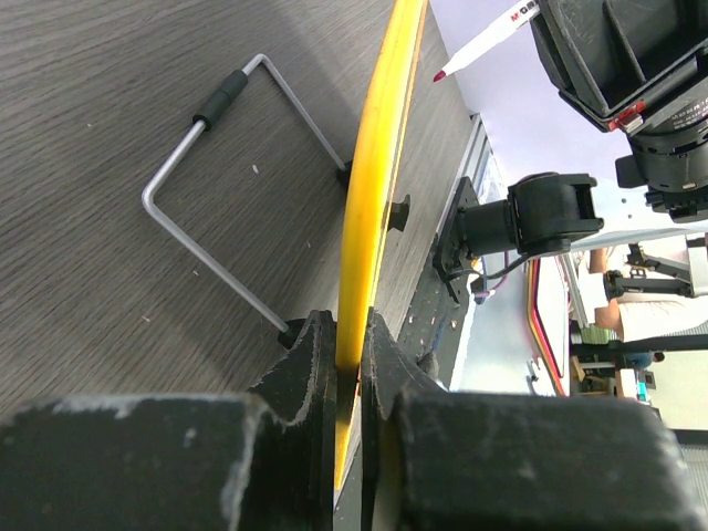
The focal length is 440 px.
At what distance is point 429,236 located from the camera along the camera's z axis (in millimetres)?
480

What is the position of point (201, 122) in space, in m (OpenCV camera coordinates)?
(-0.081, -0.077, 0.228)

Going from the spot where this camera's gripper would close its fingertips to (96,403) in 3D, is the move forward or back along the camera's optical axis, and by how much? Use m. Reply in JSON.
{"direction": "back", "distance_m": 0.116}

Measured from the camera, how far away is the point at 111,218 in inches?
7.18

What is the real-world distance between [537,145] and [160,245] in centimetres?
71.4

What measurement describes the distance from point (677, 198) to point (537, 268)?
55.1cm

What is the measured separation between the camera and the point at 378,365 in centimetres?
9.5

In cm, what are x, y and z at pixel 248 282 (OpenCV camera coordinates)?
(-5.9, 0.8, 24.2)

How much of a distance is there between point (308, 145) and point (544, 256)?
1.015 feet

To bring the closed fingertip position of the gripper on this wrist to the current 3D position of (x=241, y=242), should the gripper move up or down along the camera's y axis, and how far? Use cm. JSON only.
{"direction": "up", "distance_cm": 3.2}

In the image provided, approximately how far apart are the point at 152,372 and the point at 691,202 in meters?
0.389

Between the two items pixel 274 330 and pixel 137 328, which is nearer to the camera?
pixel 137 328

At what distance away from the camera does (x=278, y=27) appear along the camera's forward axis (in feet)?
1.002

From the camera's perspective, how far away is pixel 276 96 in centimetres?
29.1

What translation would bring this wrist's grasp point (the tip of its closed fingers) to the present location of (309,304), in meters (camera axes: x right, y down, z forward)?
(-0.027, 0.006, 0.134)

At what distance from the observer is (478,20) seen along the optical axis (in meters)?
0.642

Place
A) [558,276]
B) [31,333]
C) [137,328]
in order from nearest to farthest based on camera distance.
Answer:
[31,333], [137,328], [558,276]

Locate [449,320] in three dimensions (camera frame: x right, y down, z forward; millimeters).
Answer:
(104, 58, 480)

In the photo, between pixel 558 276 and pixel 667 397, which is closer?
pixel 558 276

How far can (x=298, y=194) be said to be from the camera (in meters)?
0.293

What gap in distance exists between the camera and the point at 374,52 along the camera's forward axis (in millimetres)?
438

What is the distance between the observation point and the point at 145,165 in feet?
0.656

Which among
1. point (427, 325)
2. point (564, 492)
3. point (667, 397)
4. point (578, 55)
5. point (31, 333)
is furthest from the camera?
point (667, 397)

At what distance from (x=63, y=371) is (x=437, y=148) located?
48.5 cm

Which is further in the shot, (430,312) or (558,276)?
(558,276)

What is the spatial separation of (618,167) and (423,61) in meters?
0.308

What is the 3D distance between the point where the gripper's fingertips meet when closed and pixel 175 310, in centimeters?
9.5
